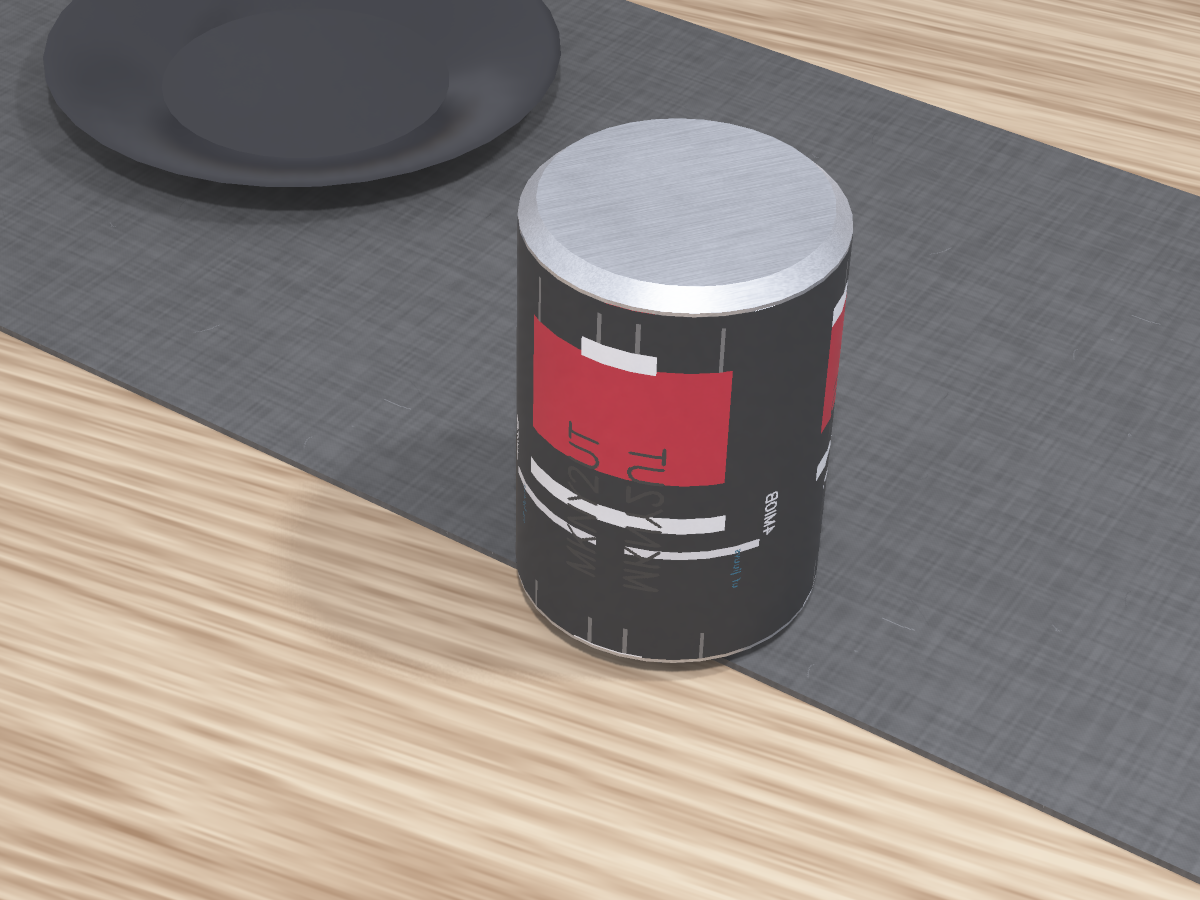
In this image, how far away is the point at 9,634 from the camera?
59.7cm

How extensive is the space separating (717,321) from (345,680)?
13.4cm

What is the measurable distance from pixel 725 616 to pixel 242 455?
0.480 ft

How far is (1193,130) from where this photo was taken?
785mm

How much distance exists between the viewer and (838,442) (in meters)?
0.658

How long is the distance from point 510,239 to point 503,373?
64 millimetres

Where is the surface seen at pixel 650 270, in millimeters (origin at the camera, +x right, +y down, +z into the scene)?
(11, -38, 526)

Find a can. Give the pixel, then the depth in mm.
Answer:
(676, 385), 534 mm

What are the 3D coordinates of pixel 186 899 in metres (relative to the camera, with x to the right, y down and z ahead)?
(-0.089, 0.097, 0.536)

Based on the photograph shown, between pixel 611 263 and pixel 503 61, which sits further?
pixel 503 61

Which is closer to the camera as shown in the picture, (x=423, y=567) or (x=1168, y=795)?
(x=1168, y=795)

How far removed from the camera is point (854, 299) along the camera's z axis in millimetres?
707

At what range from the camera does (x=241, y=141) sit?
0.755 m

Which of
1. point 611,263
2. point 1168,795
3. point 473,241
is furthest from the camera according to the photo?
point 473,241

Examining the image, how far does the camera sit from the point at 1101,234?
0.735 metres

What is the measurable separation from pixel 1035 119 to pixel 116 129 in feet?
0.936

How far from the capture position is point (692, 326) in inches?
20.61

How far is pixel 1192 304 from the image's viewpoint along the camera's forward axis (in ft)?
2.328
